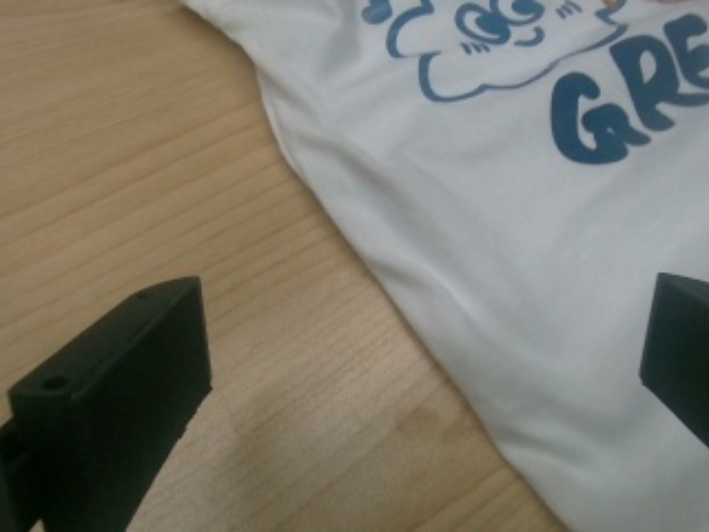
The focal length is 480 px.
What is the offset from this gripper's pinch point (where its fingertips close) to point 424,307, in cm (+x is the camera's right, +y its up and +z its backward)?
(0.6, -0.4, -2.4)

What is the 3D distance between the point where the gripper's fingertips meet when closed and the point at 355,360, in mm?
30

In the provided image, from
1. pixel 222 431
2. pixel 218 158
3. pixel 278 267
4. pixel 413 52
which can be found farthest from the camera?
pixel 413 52

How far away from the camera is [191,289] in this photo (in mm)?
88

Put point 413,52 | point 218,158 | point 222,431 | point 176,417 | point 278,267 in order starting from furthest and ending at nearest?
point 413,52 > point 218,158 > point 278,267 > point 222,431 > point 176,417

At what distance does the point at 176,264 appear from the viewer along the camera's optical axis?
5.74 inches

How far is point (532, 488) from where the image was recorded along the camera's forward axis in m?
0.12

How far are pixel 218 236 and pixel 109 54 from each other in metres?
0.10

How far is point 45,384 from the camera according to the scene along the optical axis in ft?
0.20

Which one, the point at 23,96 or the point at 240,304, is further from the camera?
the point at 23,96

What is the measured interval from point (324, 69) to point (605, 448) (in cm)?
15.5

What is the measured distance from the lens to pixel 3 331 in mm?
136

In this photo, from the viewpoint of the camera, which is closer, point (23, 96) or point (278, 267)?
point (278, 267)

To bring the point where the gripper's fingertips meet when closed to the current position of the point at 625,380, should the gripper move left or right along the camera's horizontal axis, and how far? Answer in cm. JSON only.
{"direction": "right", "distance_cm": 5.9}

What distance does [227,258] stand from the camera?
14.7cm

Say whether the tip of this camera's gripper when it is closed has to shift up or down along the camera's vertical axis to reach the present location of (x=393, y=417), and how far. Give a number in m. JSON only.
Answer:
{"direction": "down", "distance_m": 0.032}

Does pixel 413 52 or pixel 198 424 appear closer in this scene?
pixel 198 424

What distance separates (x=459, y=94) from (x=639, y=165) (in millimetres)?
68

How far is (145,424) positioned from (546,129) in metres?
0.15

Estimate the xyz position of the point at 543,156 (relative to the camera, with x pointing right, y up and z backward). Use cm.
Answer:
(6.5, 3.8, -16.2)

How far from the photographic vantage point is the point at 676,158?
0.521ft

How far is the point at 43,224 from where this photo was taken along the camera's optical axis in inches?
6.02

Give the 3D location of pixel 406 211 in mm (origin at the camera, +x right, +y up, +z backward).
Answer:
(17, 17, -154)

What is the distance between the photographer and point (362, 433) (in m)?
0.12

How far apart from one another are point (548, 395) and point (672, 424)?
0.03m

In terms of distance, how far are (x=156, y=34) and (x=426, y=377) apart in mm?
174

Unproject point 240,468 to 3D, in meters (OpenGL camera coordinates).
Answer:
(-0.028, -0.050, -0.120)
